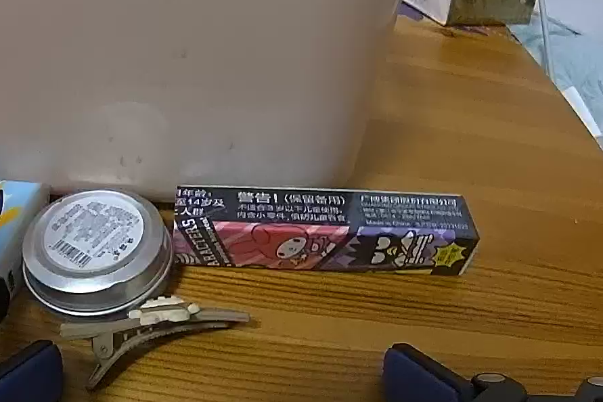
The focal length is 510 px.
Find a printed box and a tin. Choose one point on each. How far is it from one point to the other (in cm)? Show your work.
Printed box: pixel (326, 239), depth ~ 17.0 cm
Tin: pixel (95, 248), depth ~ 16.3 cm
Gap across the image ~ 7.7 cm
Depth gap = 17.0 - 16.3 = 0.7 cm
Straight-line distance = sqrt(gap across the image**2 + depth gap**2) = sqrt(7.7**2 + 0.7**2) = 7.7 cm
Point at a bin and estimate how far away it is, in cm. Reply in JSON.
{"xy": [99, 40], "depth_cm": 14.0}
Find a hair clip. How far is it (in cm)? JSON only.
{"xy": [153, 331], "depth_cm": 15.2}
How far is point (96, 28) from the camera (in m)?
0.138
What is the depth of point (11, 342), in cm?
15.8
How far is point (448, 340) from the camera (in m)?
0.164
